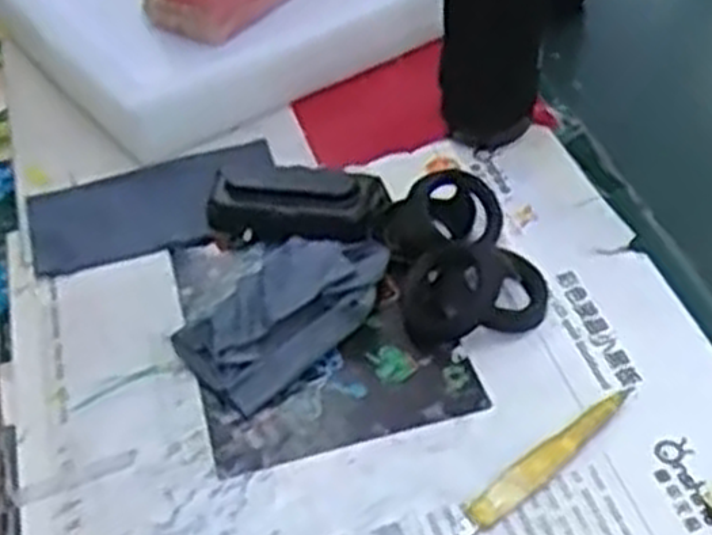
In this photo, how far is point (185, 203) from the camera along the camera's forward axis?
698mm

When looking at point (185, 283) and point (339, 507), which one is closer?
point (339, 507)

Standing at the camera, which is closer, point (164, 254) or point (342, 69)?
point (164, 254)

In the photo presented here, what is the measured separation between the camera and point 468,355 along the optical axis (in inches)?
23.17

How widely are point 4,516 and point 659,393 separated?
340 mm

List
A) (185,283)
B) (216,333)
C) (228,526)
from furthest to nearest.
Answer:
(185,283)
(216,333)
(228,526)

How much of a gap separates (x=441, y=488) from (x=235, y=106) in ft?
1.189

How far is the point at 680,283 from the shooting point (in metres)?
0.613

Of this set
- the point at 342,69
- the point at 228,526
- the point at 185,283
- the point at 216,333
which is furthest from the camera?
the point at 342,69

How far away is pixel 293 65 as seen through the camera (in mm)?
789

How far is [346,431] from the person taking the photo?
1.862 feet

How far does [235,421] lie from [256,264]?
0.121 metres

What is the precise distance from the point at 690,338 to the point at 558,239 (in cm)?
11.3

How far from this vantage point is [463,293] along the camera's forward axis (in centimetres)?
58.9

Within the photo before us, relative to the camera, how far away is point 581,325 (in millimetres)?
604

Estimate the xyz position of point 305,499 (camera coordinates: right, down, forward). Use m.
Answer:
(-0.024, 0.114, 0.532)

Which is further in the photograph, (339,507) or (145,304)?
(145,304)

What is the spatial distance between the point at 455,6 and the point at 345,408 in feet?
0.924

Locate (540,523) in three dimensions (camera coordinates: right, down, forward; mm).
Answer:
(88, 122, 509)

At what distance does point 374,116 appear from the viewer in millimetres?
849

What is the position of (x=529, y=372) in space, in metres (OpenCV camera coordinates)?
(0.094, 0.057, 0.578)

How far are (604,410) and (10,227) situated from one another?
0.403 m

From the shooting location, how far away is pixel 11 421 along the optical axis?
58.7 cm
